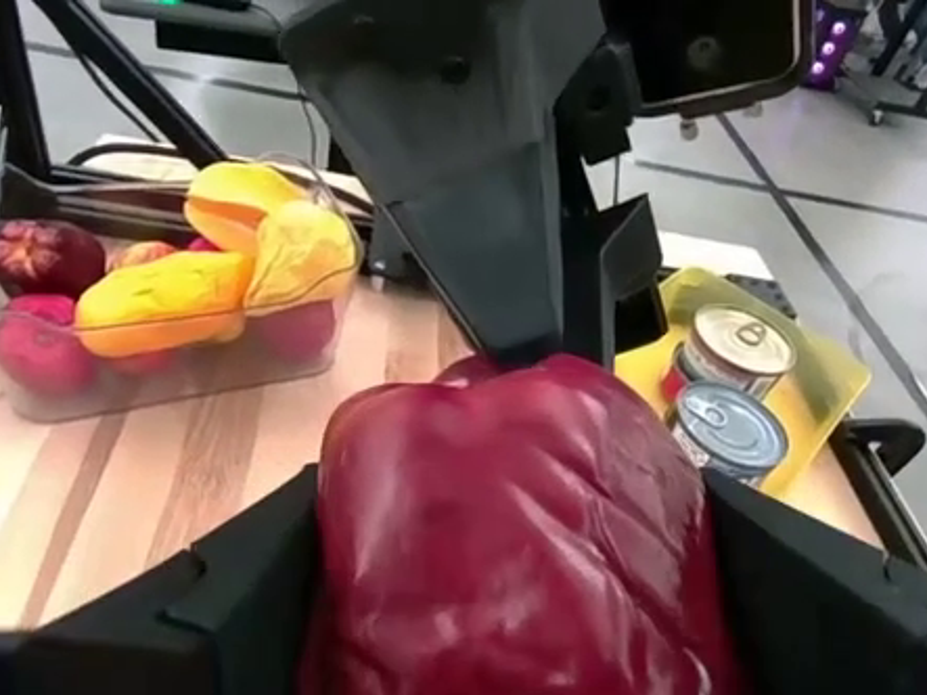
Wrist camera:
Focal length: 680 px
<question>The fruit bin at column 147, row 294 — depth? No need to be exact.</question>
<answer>0.43 meters.</answer>
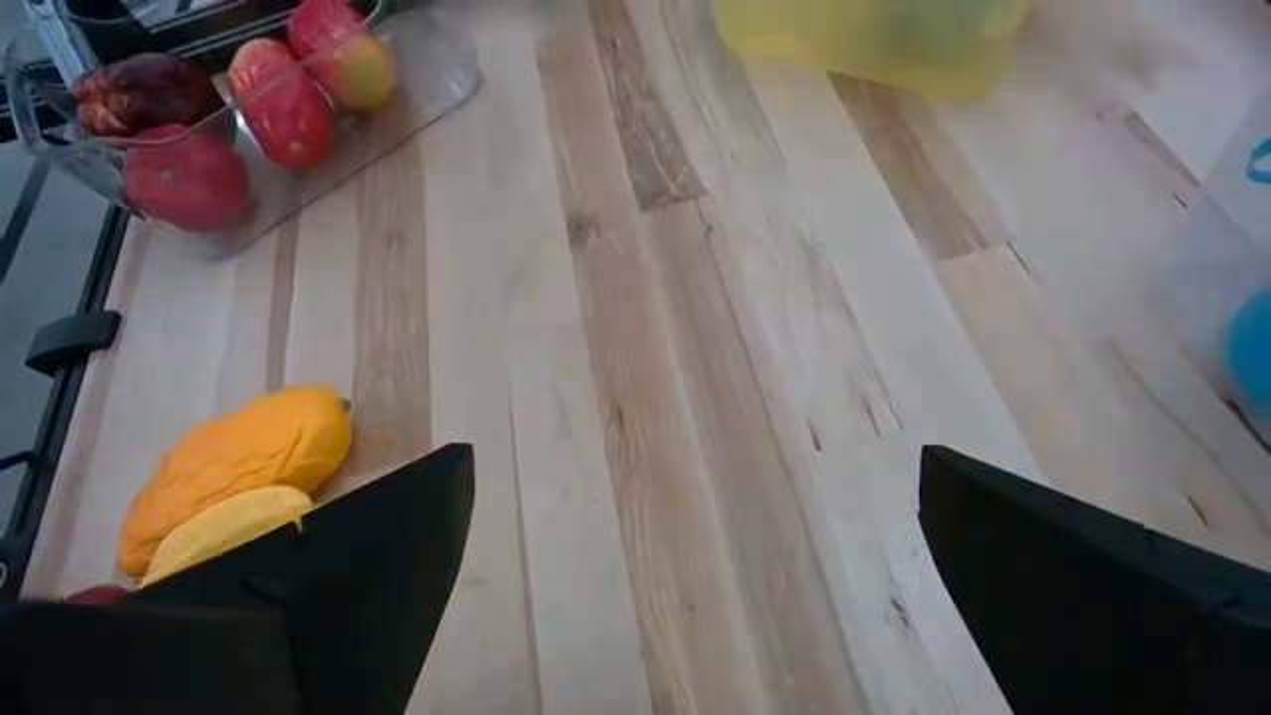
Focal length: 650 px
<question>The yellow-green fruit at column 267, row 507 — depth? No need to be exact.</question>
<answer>0.28 meters.</answer>
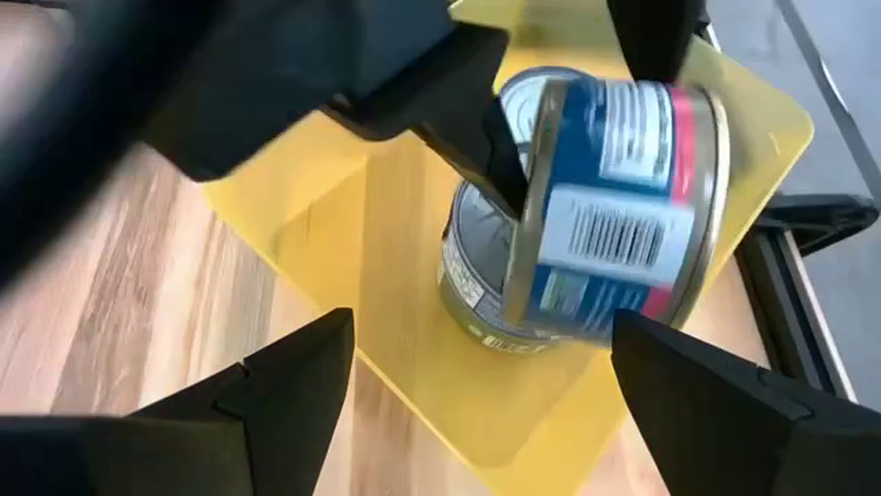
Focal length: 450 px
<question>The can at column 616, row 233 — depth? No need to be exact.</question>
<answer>0.10 meters.</answer>
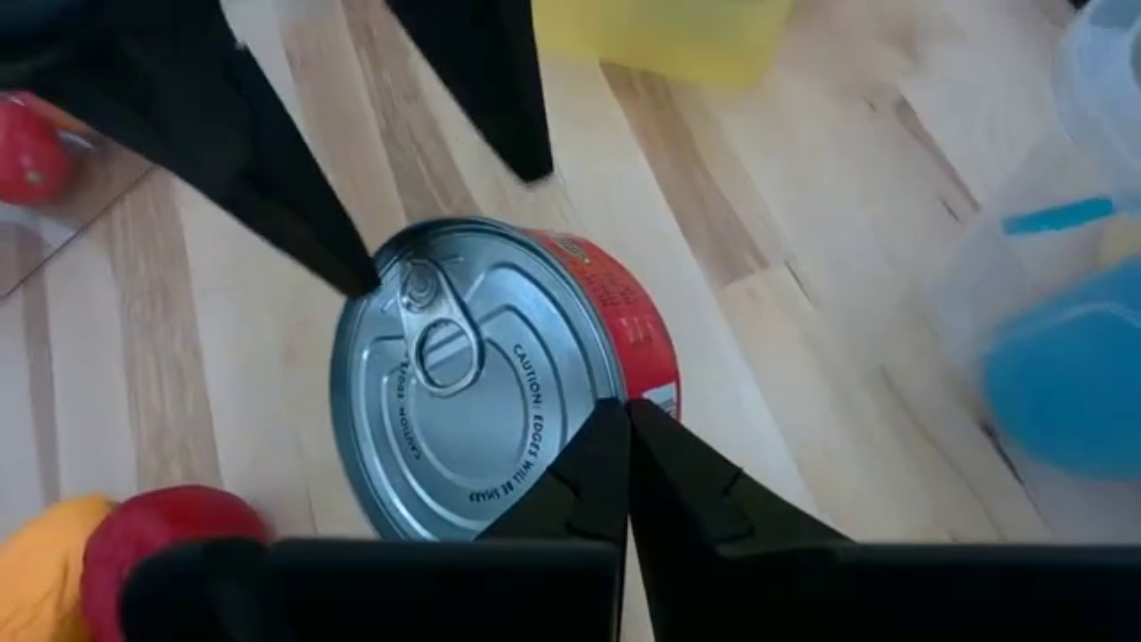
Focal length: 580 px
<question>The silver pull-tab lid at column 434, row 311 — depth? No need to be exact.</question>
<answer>0.13 meters.</answer>
